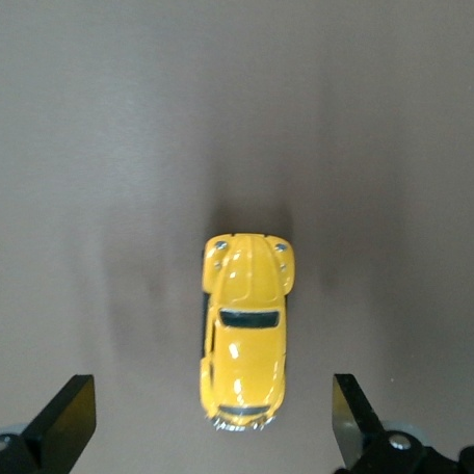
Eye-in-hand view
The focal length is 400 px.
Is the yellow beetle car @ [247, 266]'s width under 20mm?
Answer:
No.
